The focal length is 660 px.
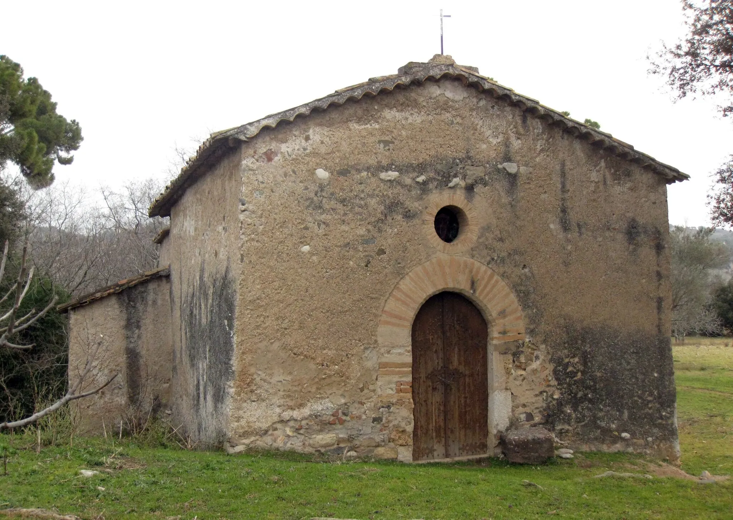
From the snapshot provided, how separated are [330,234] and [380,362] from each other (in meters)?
1.65

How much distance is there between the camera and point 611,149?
903 centimetres

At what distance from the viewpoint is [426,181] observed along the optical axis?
824 cm

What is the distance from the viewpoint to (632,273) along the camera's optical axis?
907 cm

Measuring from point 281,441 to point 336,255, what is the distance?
7.35 ft

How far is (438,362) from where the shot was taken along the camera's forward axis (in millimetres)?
8406

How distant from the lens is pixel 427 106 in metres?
8.38

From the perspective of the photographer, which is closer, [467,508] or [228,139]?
[467,508]

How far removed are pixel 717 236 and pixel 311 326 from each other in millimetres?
73885

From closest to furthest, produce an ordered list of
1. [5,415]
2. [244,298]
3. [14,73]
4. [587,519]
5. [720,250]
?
[587,519] → [244,298] → [5,415] → [14,73] → [720,250]

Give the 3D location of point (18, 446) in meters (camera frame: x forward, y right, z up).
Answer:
(7.20, -3.82, -2.05)

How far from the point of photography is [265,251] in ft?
24.8

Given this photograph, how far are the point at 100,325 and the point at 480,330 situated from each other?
225 inches

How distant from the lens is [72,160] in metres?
18.7

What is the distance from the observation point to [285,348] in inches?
298

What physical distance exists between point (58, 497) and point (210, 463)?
1594 millimetres

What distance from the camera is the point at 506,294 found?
845 cm

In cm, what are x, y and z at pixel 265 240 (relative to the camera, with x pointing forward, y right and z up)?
(757, -117, 23)

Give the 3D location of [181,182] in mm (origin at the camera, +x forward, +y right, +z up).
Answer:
(9625, -2707, 1132)

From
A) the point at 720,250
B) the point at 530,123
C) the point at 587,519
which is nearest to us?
the point at 587,519

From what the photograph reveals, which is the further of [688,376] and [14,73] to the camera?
[688,376]

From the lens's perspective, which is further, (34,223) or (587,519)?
(34,223)

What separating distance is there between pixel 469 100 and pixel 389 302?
2862 millimetres
